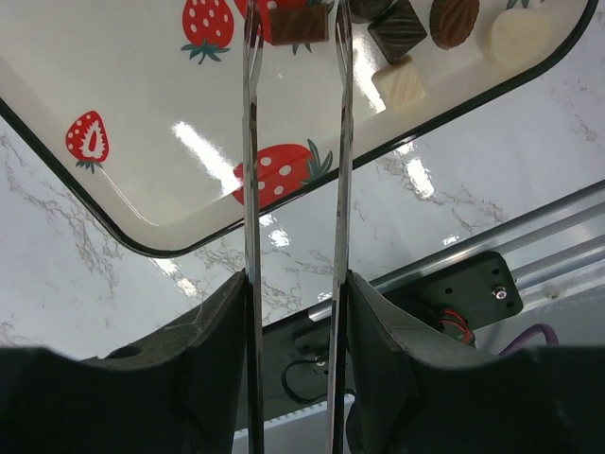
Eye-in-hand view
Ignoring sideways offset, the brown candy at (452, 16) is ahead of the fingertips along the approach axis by 0.14m.
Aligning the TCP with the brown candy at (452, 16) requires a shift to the right.
